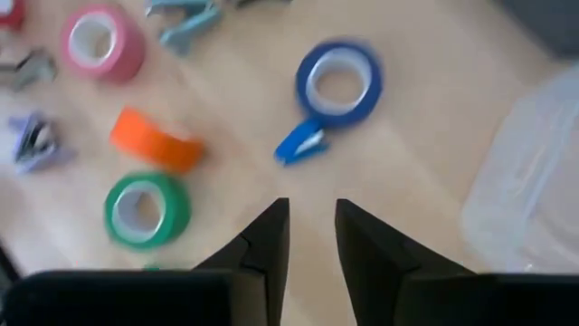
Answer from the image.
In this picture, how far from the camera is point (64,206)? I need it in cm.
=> About 26.3 cm
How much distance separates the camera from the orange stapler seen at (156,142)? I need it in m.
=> About 0.193 m
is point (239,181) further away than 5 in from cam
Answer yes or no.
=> Yes
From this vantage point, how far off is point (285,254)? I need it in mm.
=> About 89 mm
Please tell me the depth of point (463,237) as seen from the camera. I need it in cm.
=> About 21.0 cm
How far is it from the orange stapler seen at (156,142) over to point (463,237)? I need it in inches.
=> About 8.8 in
